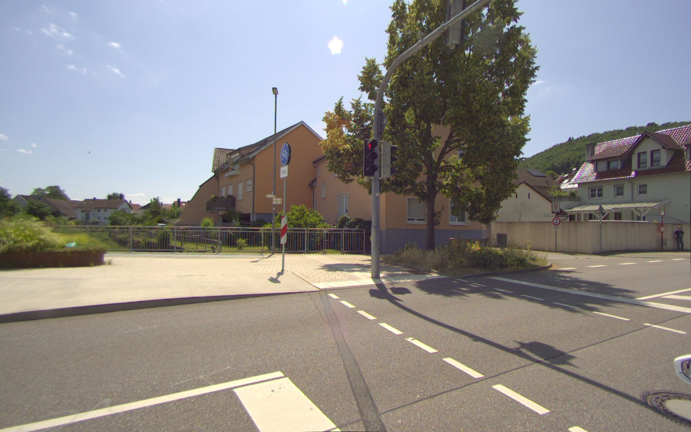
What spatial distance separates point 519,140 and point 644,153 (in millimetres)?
34774

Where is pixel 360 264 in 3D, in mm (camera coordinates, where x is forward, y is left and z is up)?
(11417, -380, -1419)

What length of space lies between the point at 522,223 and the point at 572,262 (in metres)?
13.5

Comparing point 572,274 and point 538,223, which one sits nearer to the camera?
point 572,274

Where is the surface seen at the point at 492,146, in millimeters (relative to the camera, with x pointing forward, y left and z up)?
(12809, -5233, 2516)

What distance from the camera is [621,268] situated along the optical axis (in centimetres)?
1279

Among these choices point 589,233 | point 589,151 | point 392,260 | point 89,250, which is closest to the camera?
point 89,250

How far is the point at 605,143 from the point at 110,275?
169 ft

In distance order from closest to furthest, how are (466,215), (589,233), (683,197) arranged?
(466,215) → (589,233) → (683,197)

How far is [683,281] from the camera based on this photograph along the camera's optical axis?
31.4 feet

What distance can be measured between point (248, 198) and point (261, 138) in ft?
20.1

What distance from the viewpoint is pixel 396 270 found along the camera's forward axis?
32.3ft

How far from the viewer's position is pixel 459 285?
813 cm

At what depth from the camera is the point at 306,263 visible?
38.7ft

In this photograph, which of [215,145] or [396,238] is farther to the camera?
[215,145]

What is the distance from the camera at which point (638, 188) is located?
123 ft

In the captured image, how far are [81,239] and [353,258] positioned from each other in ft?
29.5

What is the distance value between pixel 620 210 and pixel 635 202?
362 cm

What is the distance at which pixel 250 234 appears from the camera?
27656 mm

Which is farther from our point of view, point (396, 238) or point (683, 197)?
point (683, 197)

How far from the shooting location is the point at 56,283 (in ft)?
21.1

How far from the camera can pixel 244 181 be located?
31.5m

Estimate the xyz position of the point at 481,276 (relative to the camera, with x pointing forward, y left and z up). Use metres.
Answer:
(9.66, -3.63, -1.52)
